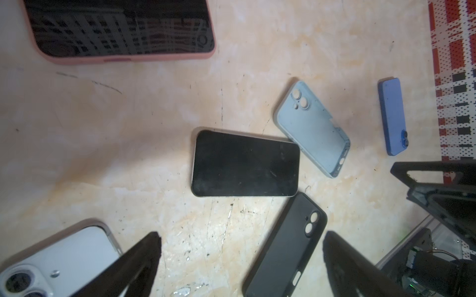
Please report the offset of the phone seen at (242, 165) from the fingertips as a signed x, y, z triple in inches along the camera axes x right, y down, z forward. (0.1, -1.2, 4.4)
